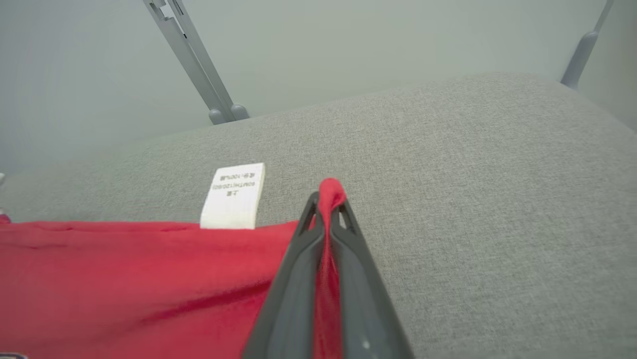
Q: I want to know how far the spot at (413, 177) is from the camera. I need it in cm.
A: 21.8
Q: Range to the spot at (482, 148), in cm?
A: 22.9
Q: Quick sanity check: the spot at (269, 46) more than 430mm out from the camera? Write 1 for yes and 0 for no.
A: 1
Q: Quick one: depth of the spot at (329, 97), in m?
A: 0.679
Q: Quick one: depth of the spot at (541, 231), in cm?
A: 16.7
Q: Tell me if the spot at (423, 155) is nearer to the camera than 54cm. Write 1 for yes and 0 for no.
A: 1
